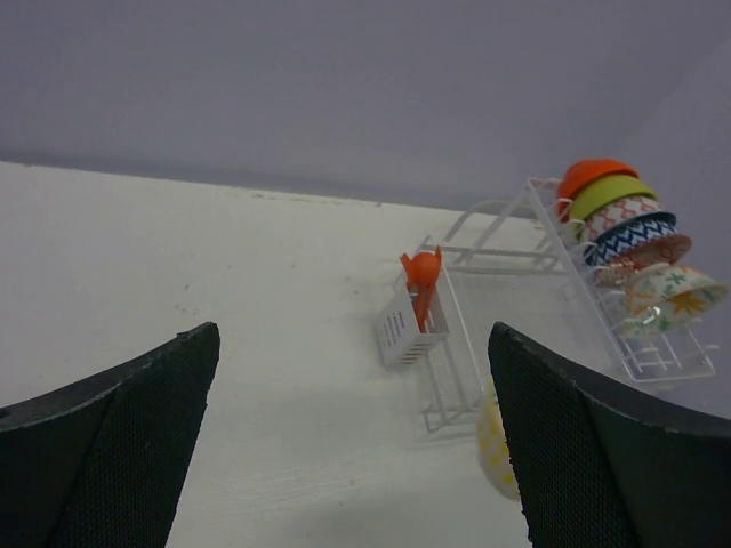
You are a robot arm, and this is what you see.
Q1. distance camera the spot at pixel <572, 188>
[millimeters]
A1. Looks like 604mm.

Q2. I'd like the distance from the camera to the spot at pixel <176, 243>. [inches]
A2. Close to 25.7in.

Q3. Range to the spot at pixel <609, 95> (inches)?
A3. That's 31.3in.

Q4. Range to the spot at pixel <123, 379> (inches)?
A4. Close to 3.8in.

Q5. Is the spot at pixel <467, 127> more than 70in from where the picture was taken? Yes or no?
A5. No.

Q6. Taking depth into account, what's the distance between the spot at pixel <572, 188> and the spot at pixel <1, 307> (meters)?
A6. Roughly 0.733m.

